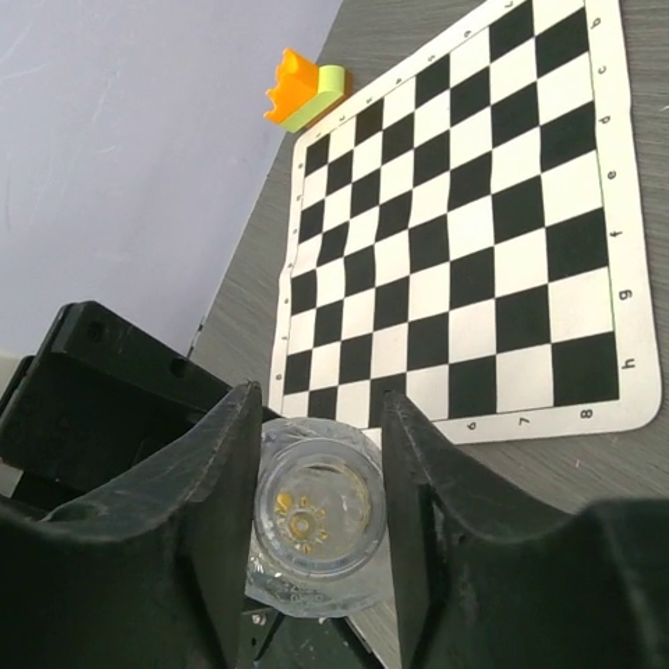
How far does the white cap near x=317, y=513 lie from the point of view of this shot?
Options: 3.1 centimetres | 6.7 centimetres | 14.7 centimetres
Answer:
14.7 centimetres
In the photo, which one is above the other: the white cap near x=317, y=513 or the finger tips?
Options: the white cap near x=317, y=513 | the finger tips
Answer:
the finger tips
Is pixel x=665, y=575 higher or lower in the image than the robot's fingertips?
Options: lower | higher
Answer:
lower
